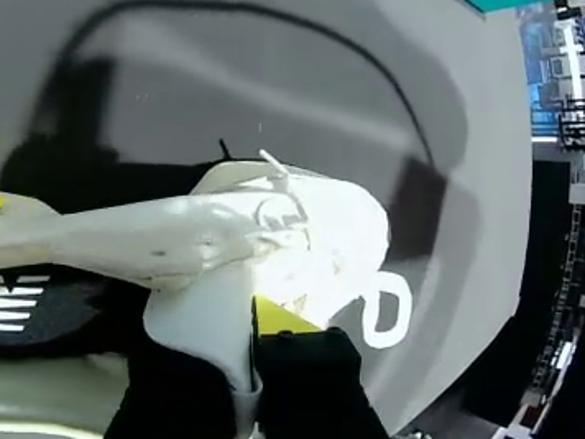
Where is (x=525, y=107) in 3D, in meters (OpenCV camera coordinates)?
(0.495, -0.206, 0.582)

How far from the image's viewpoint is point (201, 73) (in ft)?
0.618

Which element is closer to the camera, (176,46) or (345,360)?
(345,360)

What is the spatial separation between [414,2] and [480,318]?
498mm

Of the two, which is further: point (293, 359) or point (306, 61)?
point (306, 61)

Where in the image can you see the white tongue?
(202, 316)

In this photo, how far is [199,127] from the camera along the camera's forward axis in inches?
7.62

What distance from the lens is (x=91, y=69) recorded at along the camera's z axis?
0.150m

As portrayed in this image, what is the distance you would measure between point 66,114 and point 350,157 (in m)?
0.206

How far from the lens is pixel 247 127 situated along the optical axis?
0.698 feet

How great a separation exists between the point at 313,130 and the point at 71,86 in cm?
16.4

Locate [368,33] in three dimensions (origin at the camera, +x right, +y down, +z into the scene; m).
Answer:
(0.072, -0.159, 0.270)

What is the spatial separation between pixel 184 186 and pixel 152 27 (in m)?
0.096

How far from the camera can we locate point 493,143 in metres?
0.465

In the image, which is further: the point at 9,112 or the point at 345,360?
the point at 9,112

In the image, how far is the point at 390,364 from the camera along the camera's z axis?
14.27 inches

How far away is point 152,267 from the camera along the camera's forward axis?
10.6cm

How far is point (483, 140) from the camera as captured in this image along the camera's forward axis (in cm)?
43.7
